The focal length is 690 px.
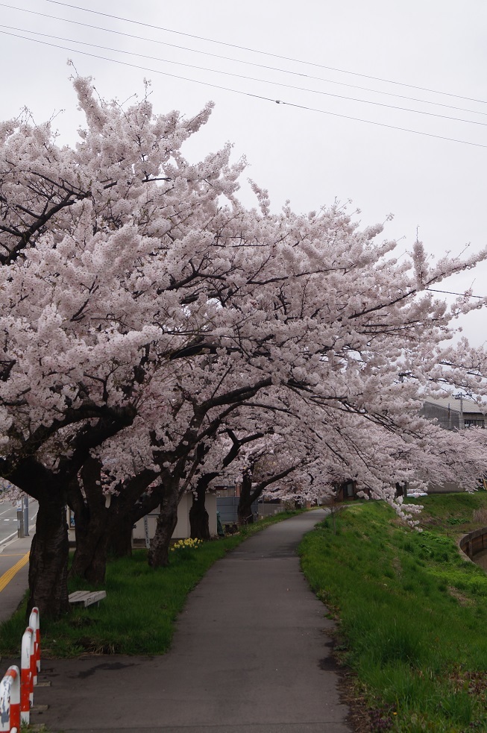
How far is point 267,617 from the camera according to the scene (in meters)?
10.9

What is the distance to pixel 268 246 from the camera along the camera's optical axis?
8.86 meters

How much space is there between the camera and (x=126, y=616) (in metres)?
9.51

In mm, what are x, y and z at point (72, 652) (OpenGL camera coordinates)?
(-2059, -3444, -8266)

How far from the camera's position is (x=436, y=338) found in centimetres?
1119

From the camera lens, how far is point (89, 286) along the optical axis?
6.68 meters

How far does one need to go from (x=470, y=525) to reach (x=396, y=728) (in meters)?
34.7

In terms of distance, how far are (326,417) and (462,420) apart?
1726 inches

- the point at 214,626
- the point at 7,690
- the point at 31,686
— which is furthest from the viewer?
the point at 214,626

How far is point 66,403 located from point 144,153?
326 cm

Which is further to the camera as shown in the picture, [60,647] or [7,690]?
[60,647]

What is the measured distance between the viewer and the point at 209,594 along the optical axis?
13250 mm

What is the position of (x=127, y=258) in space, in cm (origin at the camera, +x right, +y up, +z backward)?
(-116, 109, -690)

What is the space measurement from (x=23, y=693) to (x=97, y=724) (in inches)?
33.0

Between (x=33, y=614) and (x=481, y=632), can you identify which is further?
(x=481, y=632)

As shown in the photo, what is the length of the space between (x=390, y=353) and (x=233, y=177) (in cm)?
384

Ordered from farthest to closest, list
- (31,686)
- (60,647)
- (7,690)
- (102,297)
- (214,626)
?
1. (214,626)
2. (60,647)
3. (102,297)
4. (31,686)
5. (7,690)

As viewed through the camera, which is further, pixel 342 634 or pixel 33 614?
pixel 342 634

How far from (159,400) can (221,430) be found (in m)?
9.72

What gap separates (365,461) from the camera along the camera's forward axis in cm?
1236

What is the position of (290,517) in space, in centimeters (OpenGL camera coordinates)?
(284, -912, -4150)

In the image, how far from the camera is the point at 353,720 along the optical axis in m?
5.75

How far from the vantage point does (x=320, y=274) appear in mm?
9070
